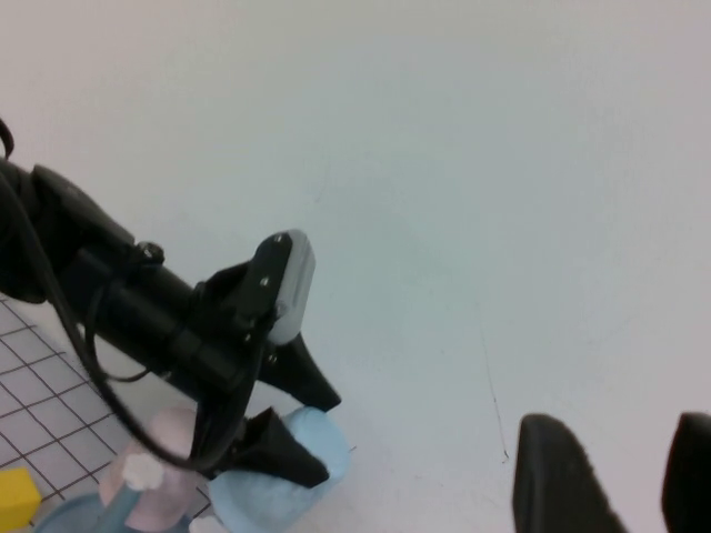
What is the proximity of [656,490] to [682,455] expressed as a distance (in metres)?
0.370

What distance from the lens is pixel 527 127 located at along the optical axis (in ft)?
1.389

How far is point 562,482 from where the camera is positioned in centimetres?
8.9

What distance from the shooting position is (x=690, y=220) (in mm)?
391

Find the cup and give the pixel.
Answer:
(278, 480)

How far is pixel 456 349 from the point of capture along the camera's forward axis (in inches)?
18.77

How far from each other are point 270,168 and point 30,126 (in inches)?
10.14

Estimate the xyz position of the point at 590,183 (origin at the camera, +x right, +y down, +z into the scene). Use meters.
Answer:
(0.149, -0.056, 0.413)

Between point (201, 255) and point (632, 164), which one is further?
point (201, 255)

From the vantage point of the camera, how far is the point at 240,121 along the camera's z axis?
20.53 inches

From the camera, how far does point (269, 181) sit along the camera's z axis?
1.708 feet

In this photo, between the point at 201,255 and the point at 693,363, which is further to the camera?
the point at 201,255

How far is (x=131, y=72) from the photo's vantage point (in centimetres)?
55.9

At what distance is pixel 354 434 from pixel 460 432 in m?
0.088

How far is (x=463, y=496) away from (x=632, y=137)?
277 mm

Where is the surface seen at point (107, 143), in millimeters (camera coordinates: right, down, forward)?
(-208, -114, 587)

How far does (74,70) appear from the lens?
0.584 m
